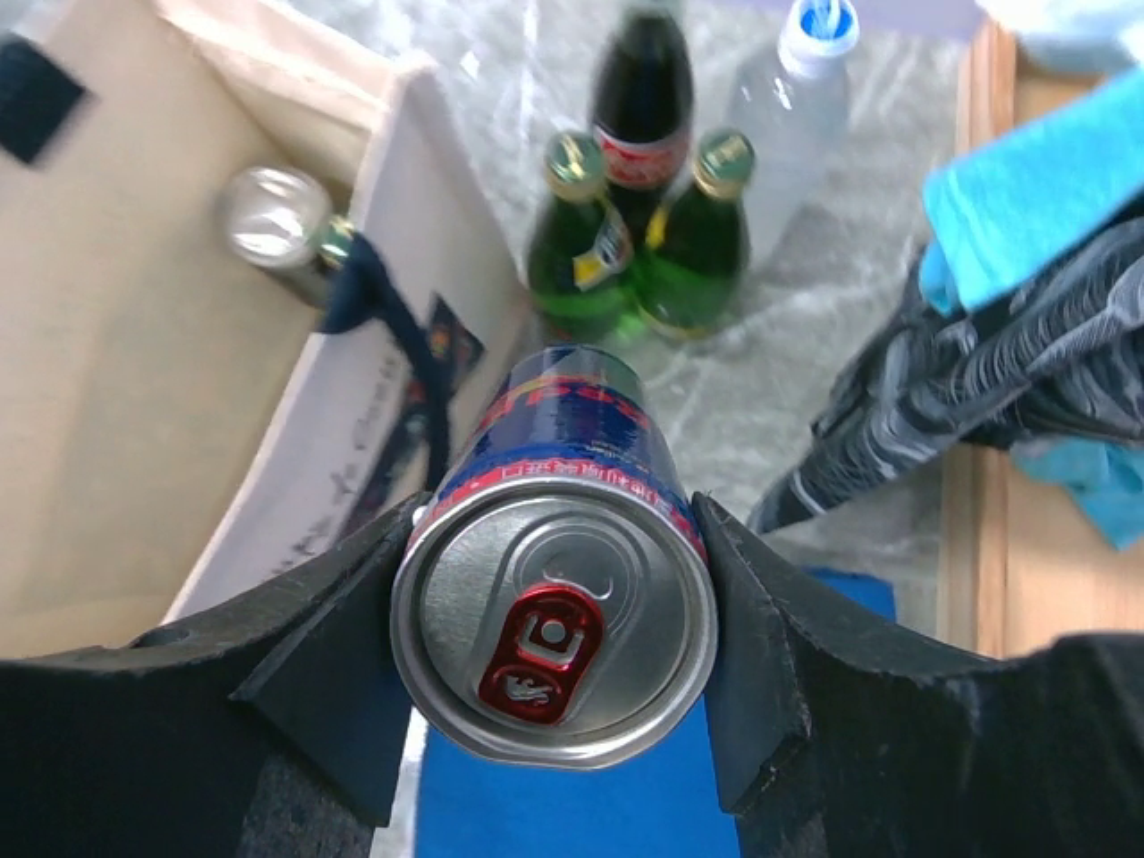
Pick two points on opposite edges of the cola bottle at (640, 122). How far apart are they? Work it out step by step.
Actual size ≈ 5.1 cm
Opposite edges: (592, 122), (690, 122)
Size in the image = 690 − 592 = 98 px
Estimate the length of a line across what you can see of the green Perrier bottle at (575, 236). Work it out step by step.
Actual size ≈ 5.2 cm
Opposite edges: (533, 236), (628, 236)
Size in the image = 628 − 533 = 95 px
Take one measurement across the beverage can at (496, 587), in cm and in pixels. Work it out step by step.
Actual size ≈ 5.0 cm
Opposite edges: (392, 627), (690, 515)
Size in the image = √((690 − 392)² + (627 − 515)²) = 318 px
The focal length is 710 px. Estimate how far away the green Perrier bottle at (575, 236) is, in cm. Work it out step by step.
Depth = focal length × actual size / size in the image = 710 × 5.2 / 95 = 38.9 cm
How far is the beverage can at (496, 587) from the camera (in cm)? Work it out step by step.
Depth = focal length × actual size / size in the image = 710 × 5.0 / 318 = 11.2 cm
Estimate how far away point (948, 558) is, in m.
0.45
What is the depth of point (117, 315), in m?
0.35
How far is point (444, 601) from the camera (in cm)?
11.0
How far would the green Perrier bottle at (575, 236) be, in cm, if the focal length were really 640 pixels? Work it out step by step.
Depth = focal length × actual size / size in the image = 640 × 5.2 / 95 = 35.0 cm
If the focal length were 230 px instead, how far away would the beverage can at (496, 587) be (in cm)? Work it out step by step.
Depth = focal length × actual size / size in the image = 230 × 5.0 / 318 = 3.6 cm
